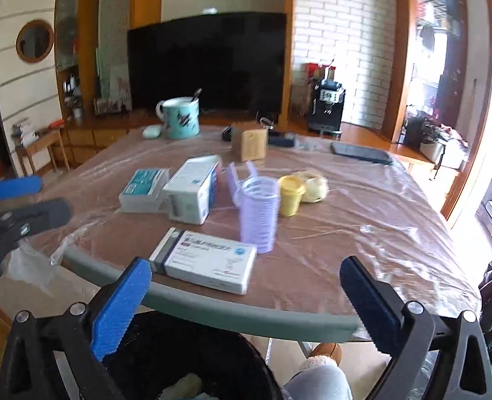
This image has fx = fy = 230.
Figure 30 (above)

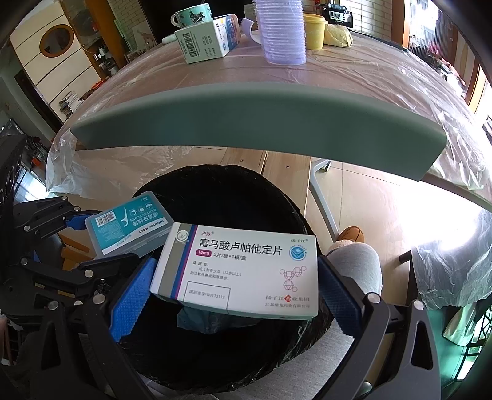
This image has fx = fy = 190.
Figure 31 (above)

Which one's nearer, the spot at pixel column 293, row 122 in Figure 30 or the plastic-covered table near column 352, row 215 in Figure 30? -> the plastic-covered table near column 352, row 215 in Figure 30
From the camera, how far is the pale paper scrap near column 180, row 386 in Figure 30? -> ~0.315 meters
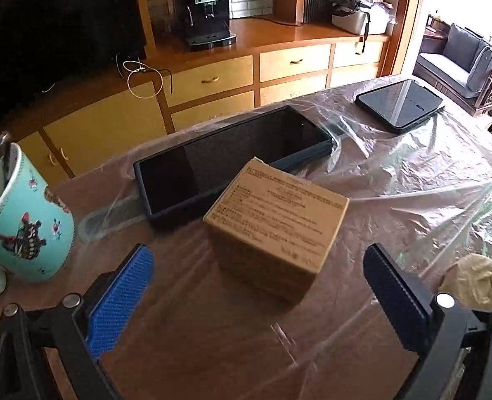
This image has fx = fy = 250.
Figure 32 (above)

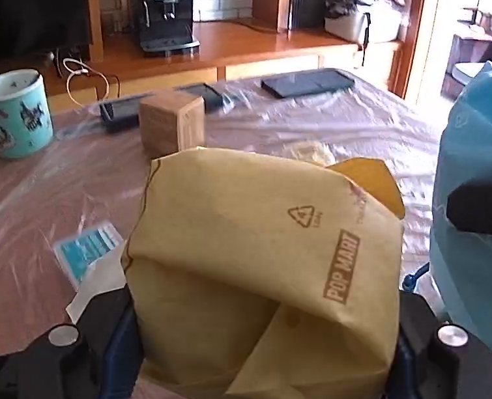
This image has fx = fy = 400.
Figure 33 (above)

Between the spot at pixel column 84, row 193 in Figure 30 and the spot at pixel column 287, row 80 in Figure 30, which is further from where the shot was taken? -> the spot at pixel column 287, row 80 in Figure 30
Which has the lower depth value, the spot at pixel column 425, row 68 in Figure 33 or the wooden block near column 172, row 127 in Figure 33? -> the wooden block near column 172, row 127 in Figure 33
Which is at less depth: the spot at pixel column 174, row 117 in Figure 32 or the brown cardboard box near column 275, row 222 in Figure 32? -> the brown cardboard box near column 275, row 222 in Figure 32
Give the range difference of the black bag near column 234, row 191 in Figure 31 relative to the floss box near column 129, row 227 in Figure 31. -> ~0.057 meters
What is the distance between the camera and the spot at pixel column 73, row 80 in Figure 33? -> ~1.287 meters
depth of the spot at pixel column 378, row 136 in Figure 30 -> ~1.504 meters
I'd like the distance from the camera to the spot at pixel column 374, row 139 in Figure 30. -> ~1.454 meters
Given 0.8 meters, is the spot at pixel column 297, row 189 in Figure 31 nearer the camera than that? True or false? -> true
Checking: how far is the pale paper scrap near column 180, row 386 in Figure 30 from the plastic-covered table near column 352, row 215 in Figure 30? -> ~0.428 meters
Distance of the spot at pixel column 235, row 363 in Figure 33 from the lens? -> ~0.082 meters
